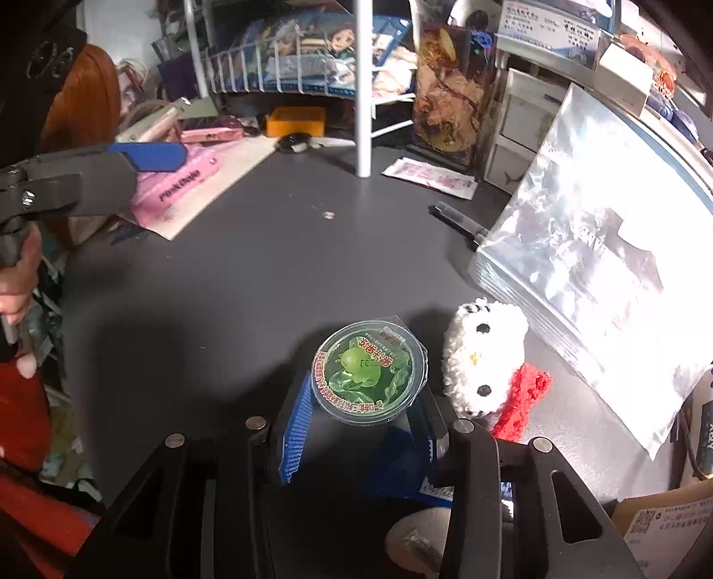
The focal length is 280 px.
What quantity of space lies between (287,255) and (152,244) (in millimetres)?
143

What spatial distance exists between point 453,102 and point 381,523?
324 millimetres

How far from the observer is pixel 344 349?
4.50 inches

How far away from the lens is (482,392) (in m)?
0.105

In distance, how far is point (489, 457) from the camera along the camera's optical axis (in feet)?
0.198

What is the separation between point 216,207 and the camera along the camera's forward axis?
0.723 ft

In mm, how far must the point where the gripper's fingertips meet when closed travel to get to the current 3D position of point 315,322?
43

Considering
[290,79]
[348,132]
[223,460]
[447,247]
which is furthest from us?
[348,132]

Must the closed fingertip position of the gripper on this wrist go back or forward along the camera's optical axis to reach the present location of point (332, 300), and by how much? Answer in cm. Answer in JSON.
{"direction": "forward", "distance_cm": 3.1}

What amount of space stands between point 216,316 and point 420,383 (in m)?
0.126

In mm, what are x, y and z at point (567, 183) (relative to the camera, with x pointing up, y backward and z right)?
(78, -125, 137)

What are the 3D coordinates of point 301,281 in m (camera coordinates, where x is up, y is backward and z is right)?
(0.014, -0.169, -0.034)

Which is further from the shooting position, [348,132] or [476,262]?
[348,132]

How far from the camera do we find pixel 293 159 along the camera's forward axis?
10.40 inches

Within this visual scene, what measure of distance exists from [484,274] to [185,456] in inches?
6.90

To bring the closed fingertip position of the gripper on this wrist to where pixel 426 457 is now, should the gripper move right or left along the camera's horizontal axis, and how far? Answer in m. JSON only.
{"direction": "right", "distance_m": 0.021}

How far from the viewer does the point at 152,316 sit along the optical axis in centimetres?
15.6

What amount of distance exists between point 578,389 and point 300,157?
1.062 feet

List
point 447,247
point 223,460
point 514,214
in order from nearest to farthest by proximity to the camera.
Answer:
point 223,460 → point 514,214 → point 447,247

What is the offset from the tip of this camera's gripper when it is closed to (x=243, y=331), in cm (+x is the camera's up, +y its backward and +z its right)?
(2.1, -2.1, -6.6)

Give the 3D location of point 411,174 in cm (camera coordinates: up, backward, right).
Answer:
(12.0, -23.2, 5.2)

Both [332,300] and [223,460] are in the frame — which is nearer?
[223,460]

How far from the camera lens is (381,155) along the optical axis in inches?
10.35

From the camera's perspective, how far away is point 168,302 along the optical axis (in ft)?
0.532

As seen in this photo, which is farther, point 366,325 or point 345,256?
point 345,256

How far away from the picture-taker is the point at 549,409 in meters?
0.118

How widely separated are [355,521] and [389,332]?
89 mm
